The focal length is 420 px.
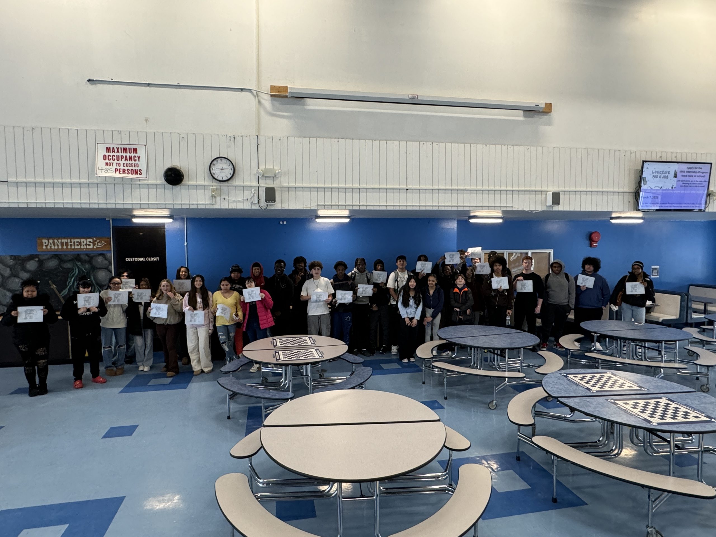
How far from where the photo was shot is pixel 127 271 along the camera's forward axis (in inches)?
339

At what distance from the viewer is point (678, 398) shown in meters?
4.02

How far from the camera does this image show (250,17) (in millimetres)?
6941

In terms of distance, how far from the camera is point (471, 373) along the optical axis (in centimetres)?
575

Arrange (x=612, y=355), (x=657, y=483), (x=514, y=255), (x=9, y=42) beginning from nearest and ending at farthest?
(x=657, y=483) < (x=9, y=42) < (x=612, y=355) < (x=514, y=255)

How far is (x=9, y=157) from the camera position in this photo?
249 inches

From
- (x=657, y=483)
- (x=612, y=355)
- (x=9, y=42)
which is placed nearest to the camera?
(x=657, y=483)

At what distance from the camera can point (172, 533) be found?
3.37 meters

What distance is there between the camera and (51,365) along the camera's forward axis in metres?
7.99

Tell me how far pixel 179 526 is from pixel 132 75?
6.52m

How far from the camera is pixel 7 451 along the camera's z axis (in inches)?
184

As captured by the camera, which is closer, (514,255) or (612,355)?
(612,355)

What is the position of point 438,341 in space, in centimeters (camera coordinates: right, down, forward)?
(141, 128, 736)

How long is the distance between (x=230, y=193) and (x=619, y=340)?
23.6 feet

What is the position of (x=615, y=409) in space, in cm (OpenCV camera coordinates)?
(233, 128, 378)

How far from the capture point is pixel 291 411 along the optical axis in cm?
385

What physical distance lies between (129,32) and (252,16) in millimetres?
1964

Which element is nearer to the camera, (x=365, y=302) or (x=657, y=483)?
(x=657, y=483)

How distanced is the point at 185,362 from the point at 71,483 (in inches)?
154

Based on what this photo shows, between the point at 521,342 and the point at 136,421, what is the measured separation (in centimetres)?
546

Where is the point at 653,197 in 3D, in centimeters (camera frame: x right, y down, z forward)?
(576, -139, 814)

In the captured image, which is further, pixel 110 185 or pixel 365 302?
pixel 365 302

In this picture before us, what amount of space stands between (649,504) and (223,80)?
7635mm
